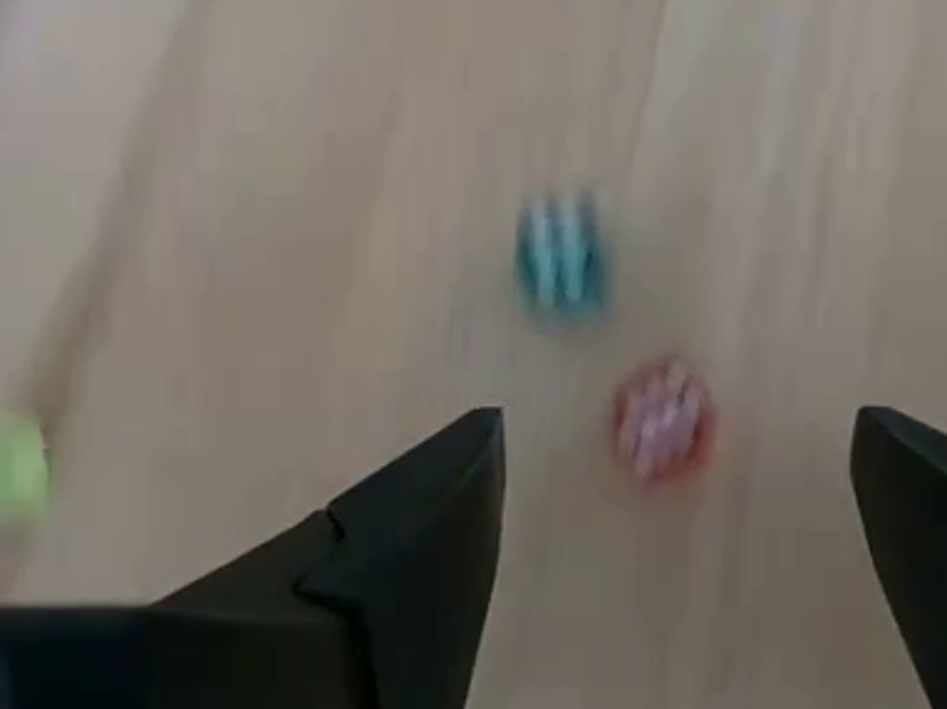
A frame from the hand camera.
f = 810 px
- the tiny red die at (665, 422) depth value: 13.9 cm.
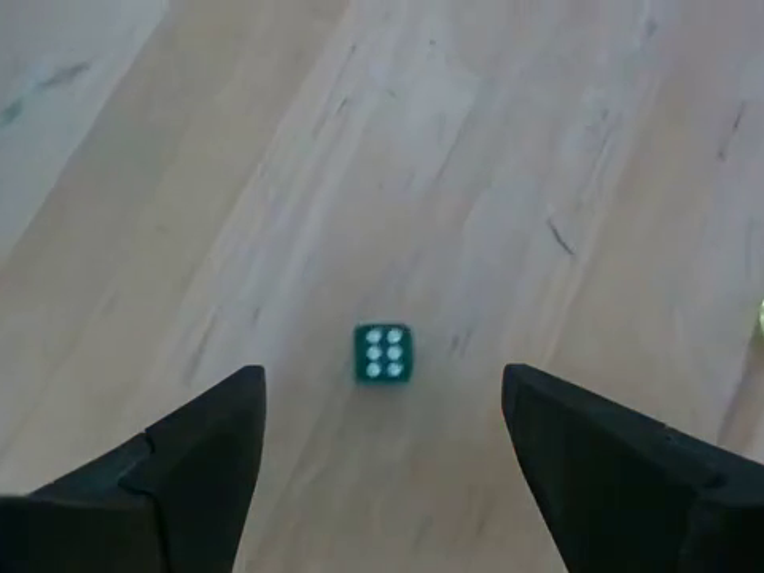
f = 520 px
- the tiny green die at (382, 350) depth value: 12.3 cm.
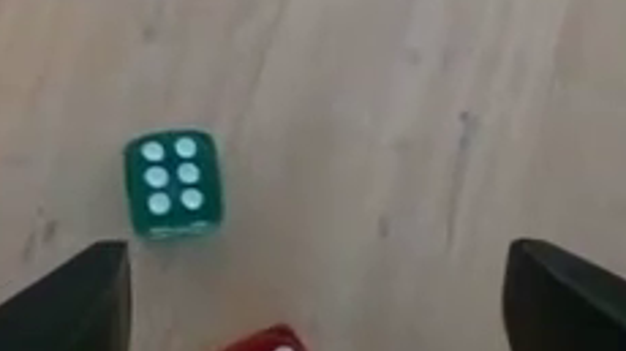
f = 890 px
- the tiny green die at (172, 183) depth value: 13.0 cm.
